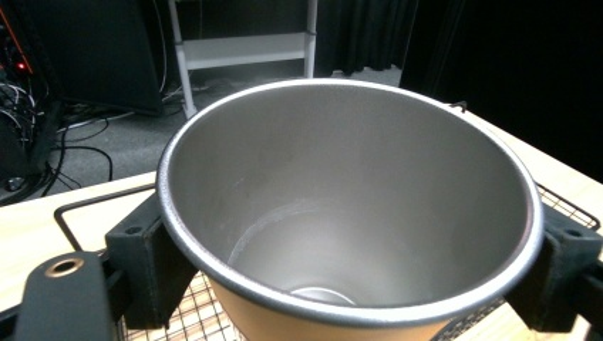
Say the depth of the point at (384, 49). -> ~2.22 m.
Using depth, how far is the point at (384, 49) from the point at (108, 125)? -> ~1.83 m.
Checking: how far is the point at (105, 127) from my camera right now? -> ~1.53 m.
